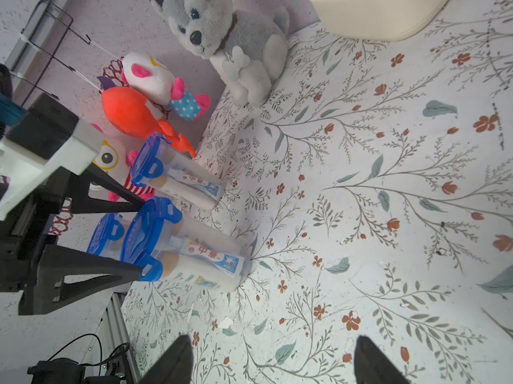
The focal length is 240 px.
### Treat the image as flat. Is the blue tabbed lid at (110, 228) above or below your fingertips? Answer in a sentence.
In the image, the blue tabbed lid at (110, 228) is above the fingertips.

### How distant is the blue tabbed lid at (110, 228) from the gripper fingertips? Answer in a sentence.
The blue tabbed lid at (110, 228) is located 41.3 cm from the end effector's fingertips.

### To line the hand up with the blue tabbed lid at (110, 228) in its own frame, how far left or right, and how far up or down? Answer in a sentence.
The in-plane displacement from the gripper axis to the blue tabbed lid at (110, 228) amounts to 27.4 cm to the left and 11.5 cm down.

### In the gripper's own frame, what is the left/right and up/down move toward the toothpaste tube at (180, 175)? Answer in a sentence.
Aligning the claw with the toothpaste tube at (180, 175) in the tool frame takes 16.6 cm to the left and 4.8 cm down.

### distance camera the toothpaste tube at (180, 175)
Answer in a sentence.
The distance from the camera to the toothpaste tube at (180, 175) is 42.6 cm.

